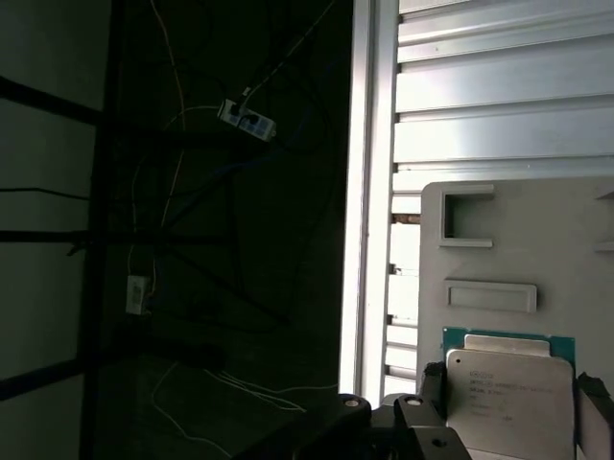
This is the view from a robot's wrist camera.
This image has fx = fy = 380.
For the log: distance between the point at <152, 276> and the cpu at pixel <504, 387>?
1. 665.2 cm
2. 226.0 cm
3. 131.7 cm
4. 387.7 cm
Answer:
3
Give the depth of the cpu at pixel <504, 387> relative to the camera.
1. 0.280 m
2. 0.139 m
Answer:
2
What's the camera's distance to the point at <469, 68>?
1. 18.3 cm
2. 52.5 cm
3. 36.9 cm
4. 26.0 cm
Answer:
4
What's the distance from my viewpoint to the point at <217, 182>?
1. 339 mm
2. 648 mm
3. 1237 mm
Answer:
3
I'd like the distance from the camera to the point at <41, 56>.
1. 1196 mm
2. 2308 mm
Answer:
1
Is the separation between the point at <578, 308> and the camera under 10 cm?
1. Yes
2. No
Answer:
2
